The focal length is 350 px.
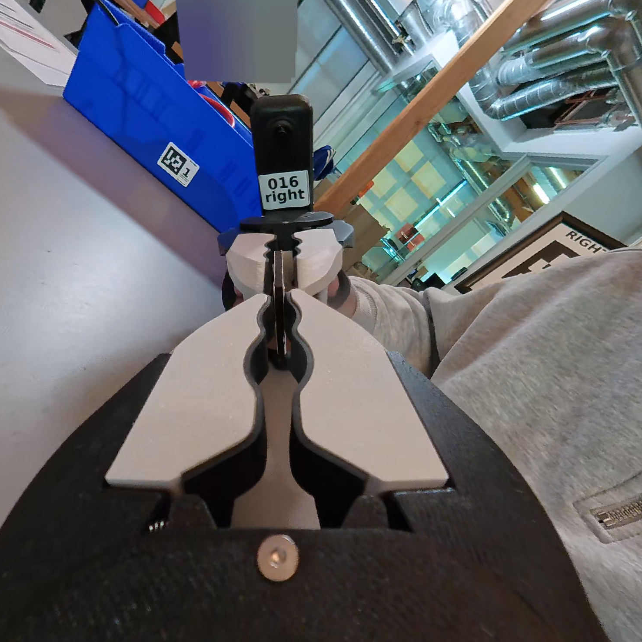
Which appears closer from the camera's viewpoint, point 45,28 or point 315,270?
point 315,270

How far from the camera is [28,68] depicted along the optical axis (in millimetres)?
328

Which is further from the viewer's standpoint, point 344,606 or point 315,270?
point 315,270

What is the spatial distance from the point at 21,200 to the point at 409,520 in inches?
10.29

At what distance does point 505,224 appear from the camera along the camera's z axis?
447.7 cm

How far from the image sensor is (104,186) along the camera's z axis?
28.3 cm

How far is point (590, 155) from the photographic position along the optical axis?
3.07 m

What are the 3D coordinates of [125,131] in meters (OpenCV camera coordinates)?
(-0.218, -0.210, 0.363)

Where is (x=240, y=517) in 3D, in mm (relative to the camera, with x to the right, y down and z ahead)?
(-41, 95, 167)

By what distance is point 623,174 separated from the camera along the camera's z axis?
9.335 feet

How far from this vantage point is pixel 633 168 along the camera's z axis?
9.286 ft

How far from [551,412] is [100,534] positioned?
0.31 metres

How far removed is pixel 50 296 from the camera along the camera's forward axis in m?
0.17

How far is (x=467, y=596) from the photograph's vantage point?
0.160 feet

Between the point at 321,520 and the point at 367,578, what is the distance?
0.598ft

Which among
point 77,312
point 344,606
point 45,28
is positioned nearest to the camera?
point 344,606

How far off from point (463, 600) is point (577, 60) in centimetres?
369.6

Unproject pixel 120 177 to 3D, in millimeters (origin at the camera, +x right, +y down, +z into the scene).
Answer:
(-199, -141, 322)

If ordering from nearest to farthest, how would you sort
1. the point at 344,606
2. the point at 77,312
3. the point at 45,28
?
the point at 344,606, the point at 77,312, the point at 45,28

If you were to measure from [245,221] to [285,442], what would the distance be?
0.16 m

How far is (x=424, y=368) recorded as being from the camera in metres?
0.43

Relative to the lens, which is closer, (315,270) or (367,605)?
(367,605)

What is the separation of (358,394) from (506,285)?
14.84 inches
